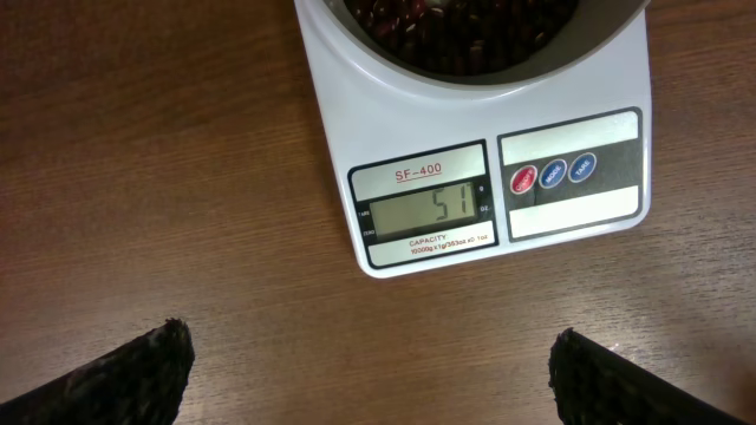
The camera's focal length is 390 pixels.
- lateral move to align with the white scale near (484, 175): Right 5.3 cm
- the red button axial distance ahead of gripper: 10.7 cm
- the red button offset left or right of the jaws: Right 7.3 cm
- tool tip to the white scale along axis: 10.7 cm
